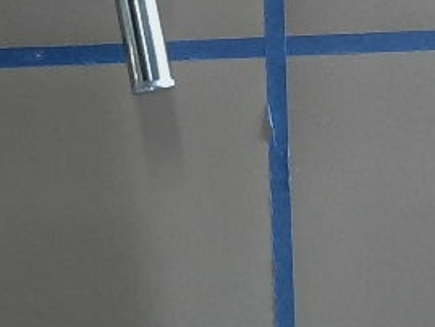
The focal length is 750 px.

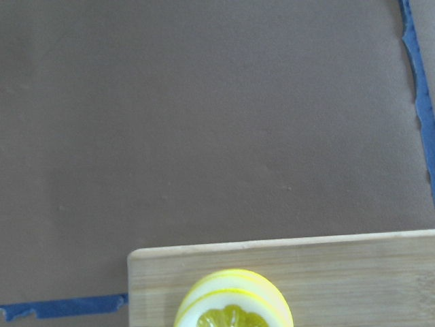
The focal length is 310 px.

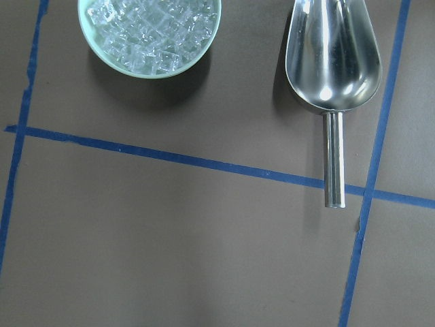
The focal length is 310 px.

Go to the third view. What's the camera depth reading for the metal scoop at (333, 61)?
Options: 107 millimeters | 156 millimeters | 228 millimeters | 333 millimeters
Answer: 333 millimeters
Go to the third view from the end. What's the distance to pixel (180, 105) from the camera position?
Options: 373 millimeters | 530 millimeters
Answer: 373 millimeters
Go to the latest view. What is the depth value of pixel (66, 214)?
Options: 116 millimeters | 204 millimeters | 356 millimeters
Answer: 356 millimeters
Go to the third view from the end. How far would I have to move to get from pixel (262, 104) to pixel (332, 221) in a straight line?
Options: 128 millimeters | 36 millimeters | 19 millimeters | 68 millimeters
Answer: 68 millimeters
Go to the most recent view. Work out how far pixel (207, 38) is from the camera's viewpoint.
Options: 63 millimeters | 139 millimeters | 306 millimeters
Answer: 306 millimeters
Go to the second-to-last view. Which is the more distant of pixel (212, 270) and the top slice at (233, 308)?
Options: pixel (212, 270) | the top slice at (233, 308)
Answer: pixel (212, 270)
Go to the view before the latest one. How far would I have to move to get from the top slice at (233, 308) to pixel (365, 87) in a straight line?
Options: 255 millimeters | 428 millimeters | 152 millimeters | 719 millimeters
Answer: 152 millimeters
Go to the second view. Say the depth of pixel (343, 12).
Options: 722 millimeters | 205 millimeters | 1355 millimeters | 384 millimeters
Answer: 205 millimeters
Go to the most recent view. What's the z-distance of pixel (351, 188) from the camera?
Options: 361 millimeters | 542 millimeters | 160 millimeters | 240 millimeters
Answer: 361 millimeters
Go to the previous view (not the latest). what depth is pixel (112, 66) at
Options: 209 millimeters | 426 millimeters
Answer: 209 millimeters
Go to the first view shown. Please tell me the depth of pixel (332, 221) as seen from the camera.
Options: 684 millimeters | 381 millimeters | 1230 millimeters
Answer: 381 millimeters
